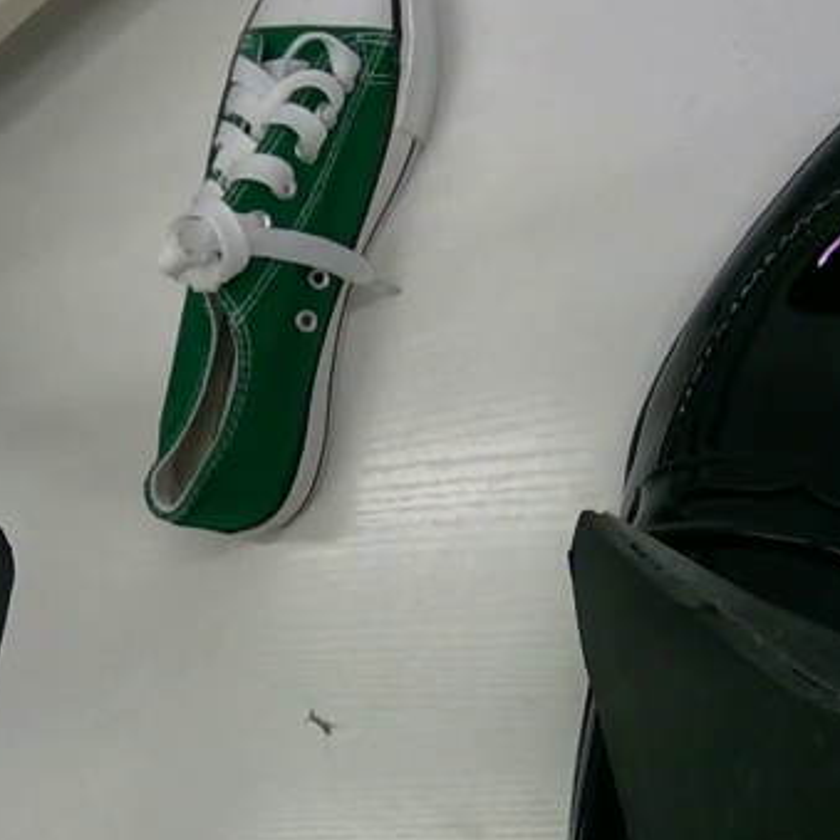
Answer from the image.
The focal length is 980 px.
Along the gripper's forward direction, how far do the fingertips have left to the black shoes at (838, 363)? 4.5 inches
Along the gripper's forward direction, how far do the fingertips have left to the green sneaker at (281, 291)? 7.3 inches
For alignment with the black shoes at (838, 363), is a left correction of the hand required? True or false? false
